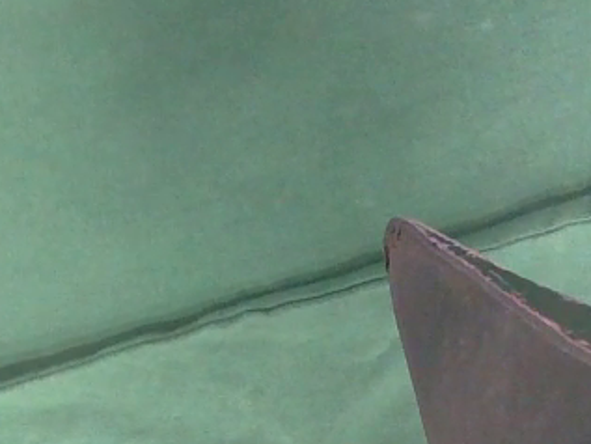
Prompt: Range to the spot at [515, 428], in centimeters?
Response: Depth: 10.0 cm.

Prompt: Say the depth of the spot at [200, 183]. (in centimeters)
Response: That's 23.5 cm.

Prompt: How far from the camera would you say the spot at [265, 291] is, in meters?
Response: Approximately 0.251 m.

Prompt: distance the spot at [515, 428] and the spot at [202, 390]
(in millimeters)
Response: The distance is about 183 mm.

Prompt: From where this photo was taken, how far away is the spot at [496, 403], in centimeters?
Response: Estimated at 10.5 cm.

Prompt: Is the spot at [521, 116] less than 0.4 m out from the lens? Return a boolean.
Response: true

